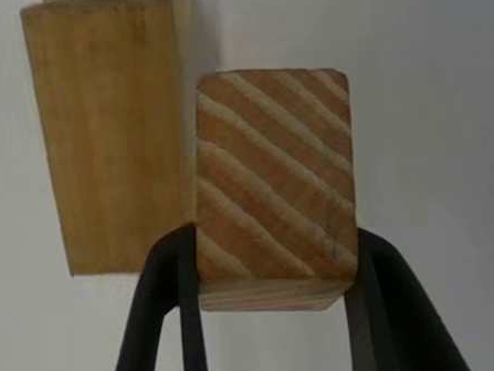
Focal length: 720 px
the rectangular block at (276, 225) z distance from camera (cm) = 10.8
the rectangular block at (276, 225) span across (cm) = 2.4
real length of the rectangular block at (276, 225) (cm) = 3.8
